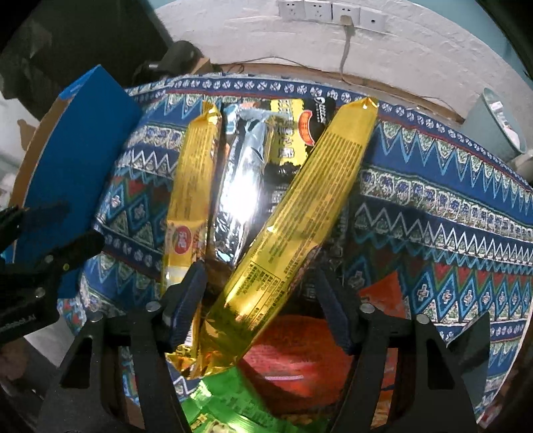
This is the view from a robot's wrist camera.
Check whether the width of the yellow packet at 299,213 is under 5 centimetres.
Yes.
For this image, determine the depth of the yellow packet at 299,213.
Approx. 11.1 centimetres.
